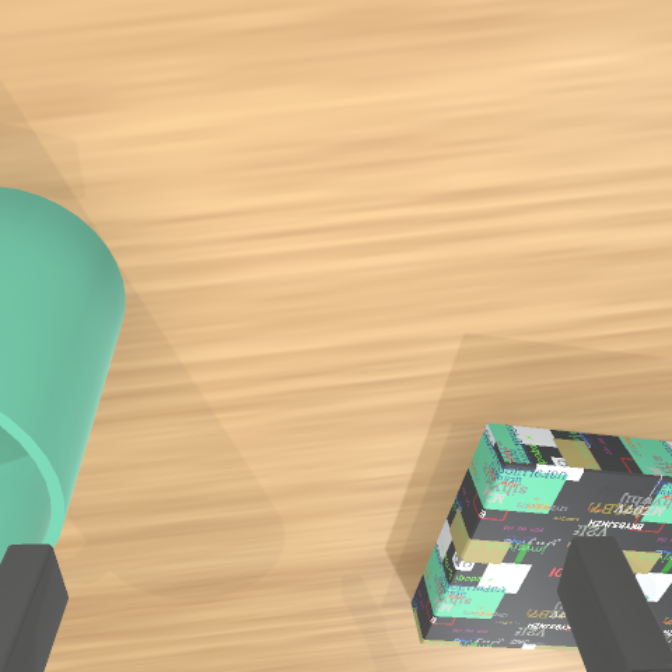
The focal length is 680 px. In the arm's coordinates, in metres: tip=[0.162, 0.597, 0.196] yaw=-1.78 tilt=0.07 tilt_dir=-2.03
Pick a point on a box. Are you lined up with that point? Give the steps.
Box: pixel (592, 492)
Spot straight below the gripper: (281, 240)
Gap right in the picture ≈ 0.120 m
Gap up in the picture ≈ -0.105 m
Picture right, in the arm's axes = (cos(yaw), sin(yaw)) = (cos(-1.78), sin(-1.78)) = (-0.208, -0.978)
Picture up, in the arm's axes = (-sin(yaw), cos(yaw)) = (0.978, -0.208)
Move = gap right × picture right + gap up × picture up = 0.120 × (-0.208, -0.978) + (-0.105) × (0.978, -0.208) = (-0.128, -0.096) m
New position = tip + move = (0.162, 0.597) + (-0.128, -0.096) = (0.034, 0.501) m
Length of the move = √((-0.128)² + (-0.096)²) = 0.160 m
Lined up (within 0.02 m)? 0.160 ≥ 0.02, so no
